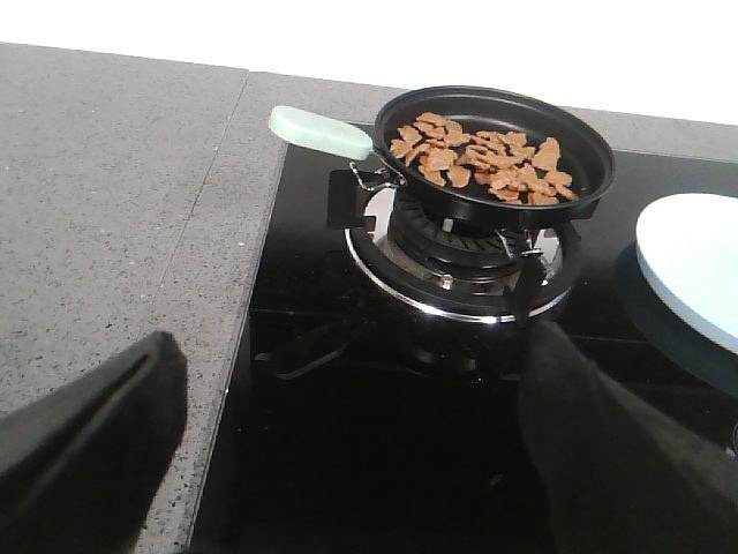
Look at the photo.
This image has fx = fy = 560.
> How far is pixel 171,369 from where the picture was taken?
About 9.5 cm.
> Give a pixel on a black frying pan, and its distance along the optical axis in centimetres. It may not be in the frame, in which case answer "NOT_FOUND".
509,143, 42.3 cm
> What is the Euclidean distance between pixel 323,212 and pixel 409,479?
About 22.5 cm.
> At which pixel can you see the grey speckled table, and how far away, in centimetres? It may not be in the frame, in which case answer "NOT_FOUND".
114,231, 41.2 cm
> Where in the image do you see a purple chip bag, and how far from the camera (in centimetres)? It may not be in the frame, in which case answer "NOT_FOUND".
NOT_FOUND
